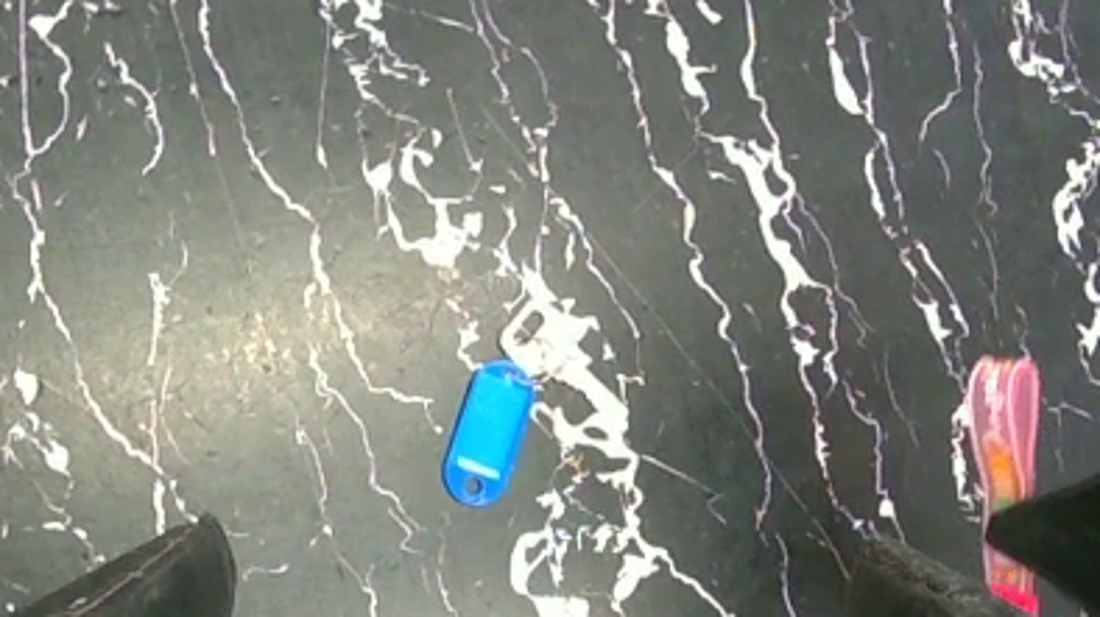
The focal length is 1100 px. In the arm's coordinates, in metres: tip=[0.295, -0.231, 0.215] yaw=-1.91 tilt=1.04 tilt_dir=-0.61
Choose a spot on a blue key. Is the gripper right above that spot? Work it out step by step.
Blue key: pixel (501, 392)
Spot straight below the gripper: (269, 541)
Error right in the image: about 0.072 m
Error up in the image: about 0.049 m
Image right, in the arm's axes = (cos(yaw), sin(yaw)) = (cos(-1.91), sin(-1.91)) = (-0.333, -0.943)
Image up, in the arm's axes = (-sin(yaw), cos(yaw)) = (0.943, -0.333)
Move = error right * image right + error up * image up = 0.072 * (-0.333, -0.943) + 0.049 * (0.943, -0.333) = (0.022, -0.084) m
Target = tip + move = (0.295, -0.231) + (0.022, -0.084) = (0.317, -0.315) m
Distance to move = sqrt(0.022^2 + (-0.084)^2) = 0.087 m
Lined up (within 0.02 m)? 0.087 >= 0.02, so no
